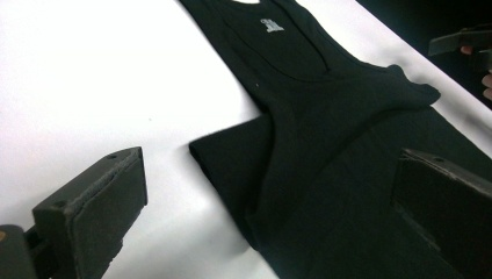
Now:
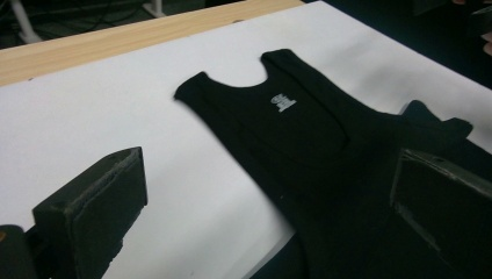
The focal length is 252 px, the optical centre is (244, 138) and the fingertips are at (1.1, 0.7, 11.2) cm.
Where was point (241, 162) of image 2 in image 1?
[220, 52]
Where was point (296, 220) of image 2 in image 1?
[272, 104]
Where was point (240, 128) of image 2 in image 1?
[225, 28]
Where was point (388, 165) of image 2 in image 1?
[360, 98]
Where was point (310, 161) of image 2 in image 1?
[290, 73]
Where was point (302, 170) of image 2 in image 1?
[280, 76]
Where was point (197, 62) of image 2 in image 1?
out of view
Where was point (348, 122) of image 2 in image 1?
[330, 59]
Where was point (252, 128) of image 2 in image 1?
[238, 32]
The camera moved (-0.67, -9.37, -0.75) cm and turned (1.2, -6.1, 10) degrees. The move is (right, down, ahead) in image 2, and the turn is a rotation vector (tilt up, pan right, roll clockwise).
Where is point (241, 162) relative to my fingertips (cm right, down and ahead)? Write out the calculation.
Same point in image 1: (220, 52)
Lens distortion: small
Corrected for the turn = (220, 52) rotated by (-1.2, 6.1, -10) degrees = (233, 62)
Shift in y = 62 - 162 = -100 px
Pixels from centre = 62 - 138 = -76 px
Depth = (focal length · move down - pixels from centre · move ahead) / shift = (252 · (-9.37) - (-76) · (-0.75)) / (-100) = (-2361.24 - 57) / (-100) = -2418.24 / (-100) = 24.2 cm
Right of the camera = (x - centre x) · depth / focal length = (241 - 244) · 24.2 / 252 = -0.3 cm
Down from the camera = (y - centre y) · depth / focal length = (162 - 138) · 24.2 / 252 = 2.3 cm
From the fingertips = (right, down, depth) - fingertips = (-0.3, 2.3, 24.2) - (1.1, 0.7, 11.2) = (-1.4, 1.6, 13.0) cm
Between the fingers? no
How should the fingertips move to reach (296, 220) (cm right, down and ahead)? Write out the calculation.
Same point in image 1: (272, 104)
Lens distortion: small
Corrected for the turn = (272, 104) rotated by (-1.2, 6.1, -10) degrees = (293, 102)
Shift in y = 102 - 220 = -118 px
Pixels from centre = 102 - 138 = -36 px
Depth = (focal length · move down - pixels from centre · move ahead) / shift = (252 · (-9.37) - (-36) · (-0.75)) / (-118) = (-2361.24 - 27) / (-118) = -2388.24 / (-118) = 20.2 cm
Right of the camera = (x - centre x) · depth / focal length = (296 - 244) · 20.2 / 252 = 4.2 cm
Down from the camera = (y - centre y) · depth / focal length = (220 - 138) · 20.2 / 252 = 6.6 cm
From the fingertips = (right, down, depth) - fingertips = (4.2, 6.6, 20.2) - (1.1, 0.7, 11.2) = (3.1, 5.9, 9.0) cm
Between the fingers? no
